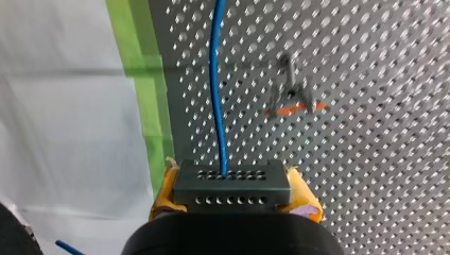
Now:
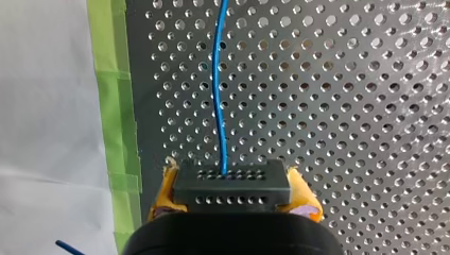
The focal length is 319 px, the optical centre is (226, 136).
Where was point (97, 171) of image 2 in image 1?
[145, 209]
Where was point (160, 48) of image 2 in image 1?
[195, 117]
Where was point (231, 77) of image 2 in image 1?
[252, 135]
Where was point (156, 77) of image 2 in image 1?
[192, 137]
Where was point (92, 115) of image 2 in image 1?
[141, 167]
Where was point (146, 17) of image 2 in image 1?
[184, 96]
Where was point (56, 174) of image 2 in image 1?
[111, 213]
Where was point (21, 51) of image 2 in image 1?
[82, 122]
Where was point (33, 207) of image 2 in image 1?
[90, 240]
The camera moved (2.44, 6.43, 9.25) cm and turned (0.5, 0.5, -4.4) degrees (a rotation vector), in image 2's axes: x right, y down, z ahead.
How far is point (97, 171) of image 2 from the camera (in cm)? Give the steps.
In image 1: (145, 209)
Lens distortion: small
Corrected for the turn = (145, 209) rotated by (-0.5, -0.5, 4.4) degrees = (136, 206)
Disparity in x = 136 − 97 = 39 px
Pixels from centre = 136 − 226 = -90 px
Depth = (focal length × move right − pixels from centre × move ahead) / disparity = (319 × 2.44 − (-90) × 9.25) / 39 = (778.36 − (-832.5)) / 39 = 1610.86 / 39 = 41.3 cm
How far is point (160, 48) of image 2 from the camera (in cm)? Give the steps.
In image 1: (195, 117)
Lens distortion: small
Corrected for the turn = (195, 117) rotated by (-0.5, -0.5, 4.4) degrees = (194, 117)
Disparity in y = 117 − 48 = 69 px
Pixels from centre = 117 − 136 = -19 px
Depth = (focal length × move down − pixels from centre × move ahead) / disparity = (319 × 6.43 − (-19) × 9.25) / 69 = (2051.17 − (-175.75)) / 69 = 2226.92 / 69 = 32.3 cm
